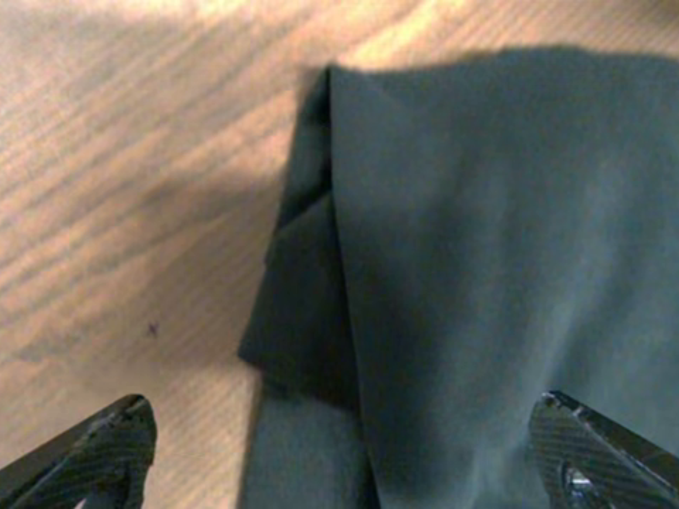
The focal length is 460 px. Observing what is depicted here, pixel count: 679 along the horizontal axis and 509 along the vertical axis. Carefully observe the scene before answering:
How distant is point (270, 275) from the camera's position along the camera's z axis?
0.655ft

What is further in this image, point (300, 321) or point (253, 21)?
point (253, 21)

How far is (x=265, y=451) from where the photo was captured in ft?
0.608

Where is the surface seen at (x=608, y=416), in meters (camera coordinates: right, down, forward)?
(0.112, 0.067, 0.188)

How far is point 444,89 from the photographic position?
21.6 centimetres

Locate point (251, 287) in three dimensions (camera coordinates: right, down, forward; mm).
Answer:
(-38, 14, 199)

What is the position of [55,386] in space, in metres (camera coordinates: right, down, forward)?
(-0.118, 0.055, 0.190)

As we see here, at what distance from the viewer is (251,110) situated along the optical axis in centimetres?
21.5

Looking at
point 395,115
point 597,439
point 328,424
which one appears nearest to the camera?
point 597,439

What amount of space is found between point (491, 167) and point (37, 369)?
0.697 ft

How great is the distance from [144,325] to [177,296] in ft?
0.060

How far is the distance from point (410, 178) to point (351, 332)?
7.3cm

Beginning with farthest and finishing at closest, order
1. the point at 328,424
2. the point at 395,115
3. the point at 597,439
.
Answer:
the point at 395,115 > the point at 328,424 > the point at 597,439

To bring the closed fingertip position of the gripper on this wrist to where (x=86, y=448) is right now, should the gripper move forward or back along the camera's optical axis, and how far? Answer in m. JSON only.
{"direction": "back", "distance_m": 0.023}

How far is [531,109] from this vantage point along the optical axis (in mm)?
211

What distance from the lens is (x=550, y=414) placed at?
88 mm

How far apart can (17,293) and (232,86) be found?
0.433 feet

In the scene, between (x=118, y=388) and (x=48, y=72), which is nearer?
(x=118, y=388)

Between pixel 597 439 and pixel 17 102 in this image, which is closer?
pixel 597 439

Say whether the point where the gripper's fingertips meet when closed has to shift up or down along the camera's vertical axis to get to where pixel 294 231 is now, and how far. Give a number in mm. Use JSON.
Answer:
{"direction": "up", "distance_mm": 44}

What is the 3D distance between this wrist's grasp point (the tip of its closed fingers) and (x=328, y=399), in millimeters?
98

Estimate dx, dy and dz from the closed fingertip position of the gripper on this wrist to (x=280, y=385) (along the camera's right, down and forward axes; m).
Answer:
(-0.024, 0.020, 0.096)

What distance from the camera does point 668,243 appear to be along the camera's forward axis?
0.197m

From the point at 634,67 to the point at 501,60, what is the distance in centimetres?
6.4

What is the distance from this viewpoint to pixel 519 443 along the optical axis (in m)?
0.183

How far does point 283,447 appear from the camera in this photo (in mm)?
186

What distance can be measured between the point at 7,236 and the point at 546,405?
0.222 metres
